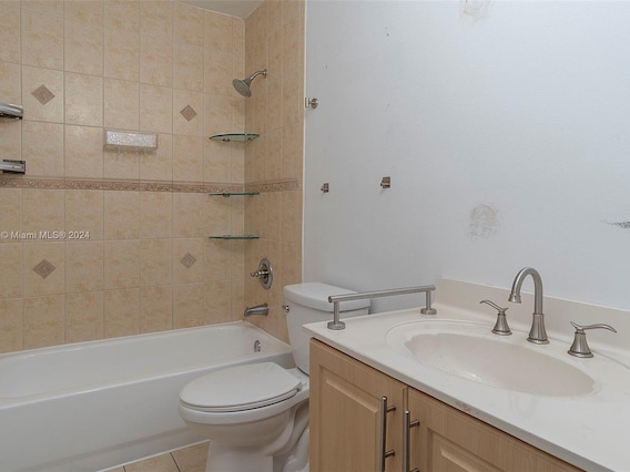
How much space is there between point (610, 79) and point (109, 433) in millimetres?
2124

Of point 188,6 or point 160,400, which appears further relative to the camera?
point 188,6

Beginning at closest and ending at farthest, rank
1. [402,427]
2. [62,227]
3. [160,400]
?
[402,427] → [160,400] → [62,227]

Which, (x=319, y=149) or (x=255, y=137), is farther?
(x=255, y=137)

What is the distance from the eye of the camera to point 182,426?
190cm

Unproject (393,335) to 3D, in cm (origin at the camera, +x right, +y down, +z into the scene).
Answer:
(20, 25, 105)

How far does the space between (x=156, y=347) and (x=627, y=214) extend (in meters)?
2.33

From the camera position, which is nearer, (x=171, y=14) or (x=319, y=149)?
(x=319, y=149)

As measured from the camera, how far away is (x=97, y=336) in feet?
7.56

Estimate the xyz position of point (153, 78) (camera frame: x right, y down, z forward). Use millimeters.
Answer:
(-967, -946, 2411)

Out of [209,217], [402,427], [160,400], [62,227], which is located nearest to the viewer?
[402,427]

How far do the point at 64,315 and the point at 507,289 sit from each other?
7.27 feet

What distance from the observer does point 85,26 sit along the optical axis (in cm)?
221

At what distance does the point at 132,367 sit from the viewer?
2345 mm

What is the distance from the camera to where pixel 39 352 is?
6.94 feet

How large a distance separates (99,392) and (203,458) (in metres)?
0.57

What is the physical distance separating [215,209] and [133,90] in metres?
0.85

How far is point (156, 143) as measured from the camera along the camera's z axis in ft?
7.95

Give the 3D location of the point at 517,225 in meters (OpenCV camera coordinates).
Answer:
(0.56, -0.03, 1.15)

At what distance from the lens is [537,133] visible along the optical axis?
111cm

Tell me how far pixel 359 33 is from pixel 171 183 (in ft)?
4.68

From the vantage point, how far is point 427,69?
55.6 inches

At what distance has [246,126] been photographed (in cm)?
271
